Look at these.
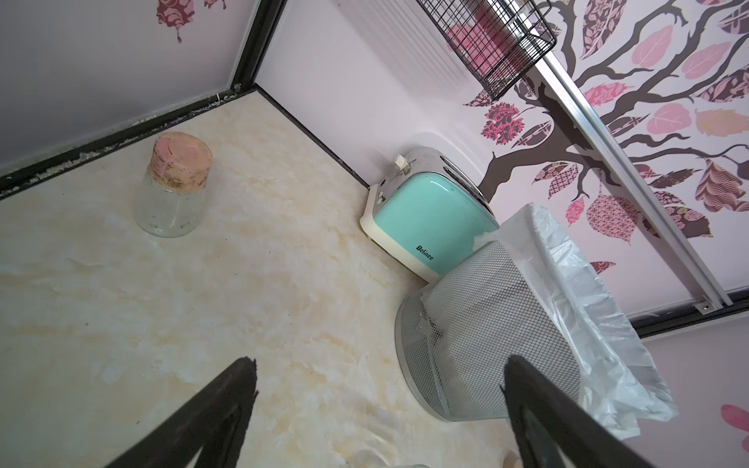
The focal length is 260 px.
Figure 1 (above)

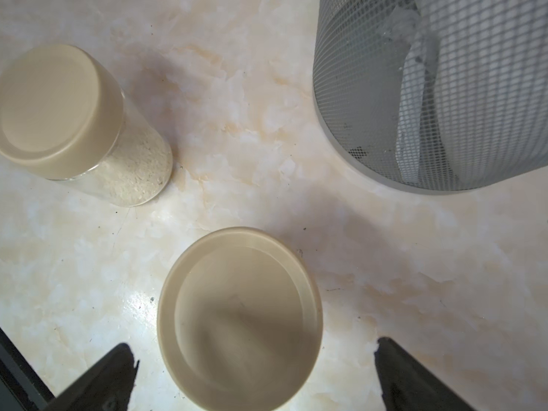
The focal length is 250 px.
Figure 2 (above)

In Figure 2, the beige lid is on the left.
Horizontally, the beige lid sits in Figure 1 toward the left.
